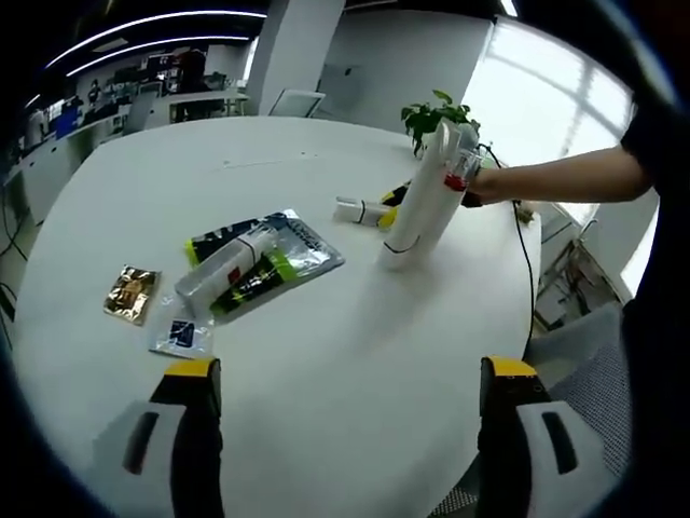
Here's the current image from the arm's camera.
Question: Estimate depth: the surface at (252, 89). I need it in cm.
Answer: 207.0

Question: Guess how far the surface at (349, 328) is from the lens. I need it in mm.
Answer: 209

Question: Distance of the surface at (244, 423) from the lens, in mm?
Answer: 119

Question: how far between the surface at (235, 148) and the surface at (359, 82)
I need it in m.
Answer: 3.001

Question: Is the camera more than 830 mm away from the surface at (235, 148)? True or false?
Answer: false

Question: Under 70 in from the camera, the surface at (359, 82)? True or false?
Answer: false

